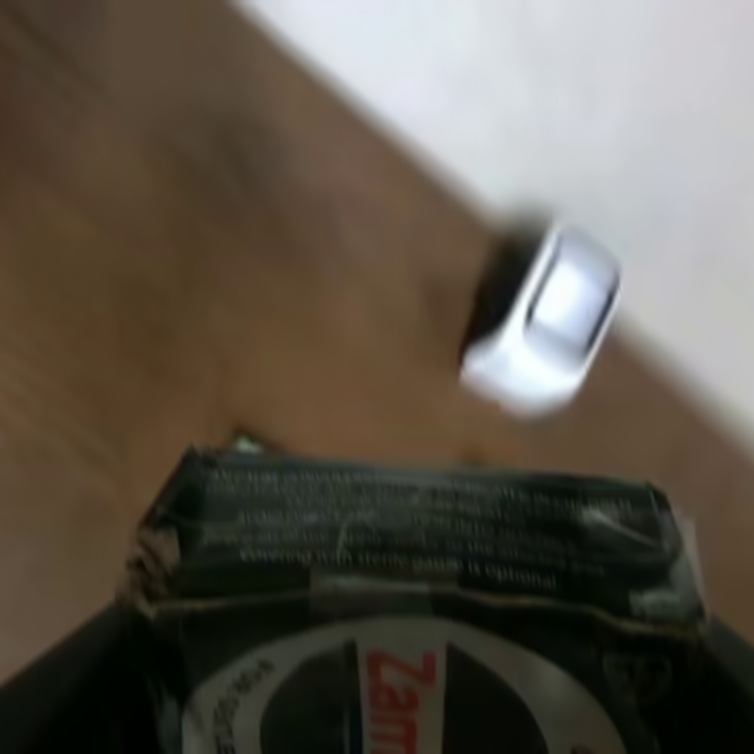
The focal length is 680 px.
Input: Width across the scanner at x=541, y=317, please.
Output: I'd put it at 4.5 inches.
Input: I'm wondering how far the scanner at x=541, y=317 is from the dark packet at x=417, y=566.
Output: Best guess: 18.3 inches.
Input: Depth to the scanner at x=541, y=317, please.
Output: Close to 20.4 inches.
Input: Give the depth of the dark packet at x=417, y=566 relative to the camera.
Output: It's about 2.8 inches away.
